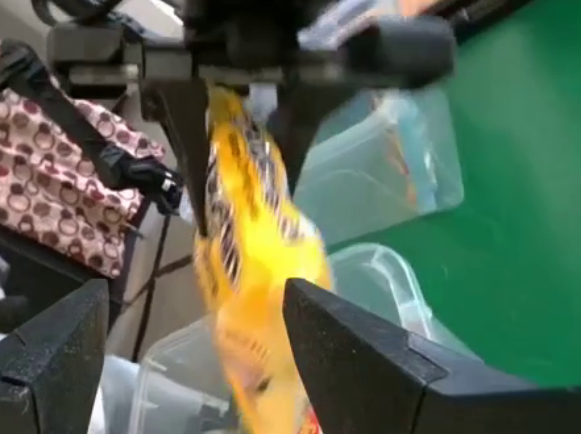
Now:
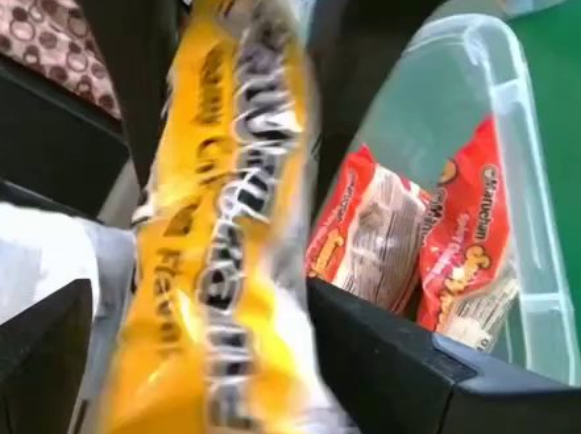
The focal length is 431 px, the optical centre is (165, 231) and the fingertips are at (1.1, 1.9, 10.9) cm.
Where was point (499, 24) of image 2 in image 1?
[394, 254]
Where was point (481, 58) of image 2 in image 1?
[387, 280]
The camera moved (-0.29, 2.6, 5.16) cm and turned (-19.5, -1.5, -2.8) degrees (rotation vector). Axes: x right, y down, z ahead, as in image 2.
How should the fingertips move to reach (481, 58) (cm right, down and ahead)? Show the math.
Same point in image 1: (387, 280)
Lens distortion: small
Corrected for the turn = (387, 280) rotated by (19.5, 1.5, 2.8) degrees = (406, 143)
Disparity in y = 143 − 58 = 85 px
Pixels from centre = 143 − 231 = -88 px
Depth = (focal length × move down − pixels from centre × move ahead) / disparity = (431 × 2.6 − (-88) × 5.16) / 85 = (1120.6 − (-454.08)) / 85 = 1574.68 / 85 = 18.5 cm
Right of the camera ≈ 13.8 cm
Down from the camera ≈ -7.6 cm
Offset = (right, down, depth) − fingertips = (13.8, -7.6, 18.5) − (1.1, 1.9, 10.9) = (12.7, -9.5, 7.6) cm
Between the fingers? no
